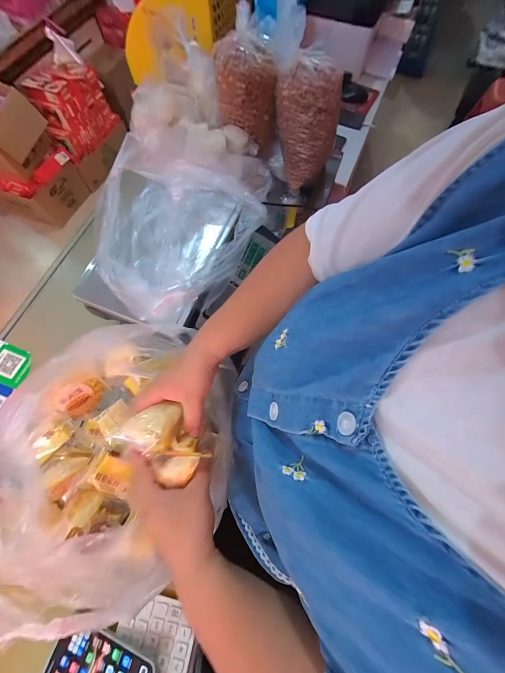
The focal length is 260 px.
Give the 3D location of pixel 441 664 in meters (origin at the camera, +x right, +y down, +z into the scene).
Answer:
(0.088, 0.153, 0.121)

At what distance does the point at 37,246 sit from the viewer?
176.9 centimetres

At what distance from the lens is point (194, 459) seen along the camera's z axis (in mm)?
322

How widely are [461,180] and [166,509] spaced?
1.311 feet

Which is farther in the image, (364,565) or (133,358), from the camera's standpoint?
(133,358)

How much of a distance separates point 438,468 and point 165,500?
0.280 meters

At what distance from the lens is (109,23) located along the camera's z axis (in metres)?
1.644

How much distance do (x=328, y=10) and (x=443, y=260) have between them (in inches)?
52.34

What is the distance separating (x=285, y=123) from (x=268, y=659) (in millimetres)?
929

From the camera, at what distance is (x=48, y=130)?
1556 millimetres

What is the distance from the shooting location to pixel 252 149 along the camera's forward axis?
686 millimetres

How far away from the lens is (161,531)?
0.282 m

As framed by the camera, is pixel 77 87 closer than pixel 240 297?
No

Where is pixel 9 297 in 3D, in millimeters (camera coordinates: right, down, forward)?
(-1597, -257, 1715)

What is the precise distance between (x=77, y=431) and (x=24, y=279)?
1836 millimetres

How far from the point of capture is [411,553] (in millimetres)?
148

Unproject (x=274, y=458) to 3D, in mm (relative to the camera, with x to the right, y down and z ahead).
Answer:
(19, 109, 234)

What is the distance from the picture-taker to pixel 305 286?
0.323 meters

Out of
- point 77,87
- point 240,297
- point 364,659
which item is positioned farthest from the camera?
point 77,87

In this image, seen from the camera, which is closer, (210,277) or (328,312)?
(328,312)

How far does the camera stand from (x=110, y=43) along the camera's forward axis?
1.727 meters

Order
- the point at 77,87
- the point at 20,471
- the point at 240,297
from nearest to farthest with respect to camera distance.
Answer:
1. the point at 240,297
2. the point at 20,471
3. the point at 77,87

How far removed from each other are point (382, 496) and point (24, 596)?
43.6 centimetres
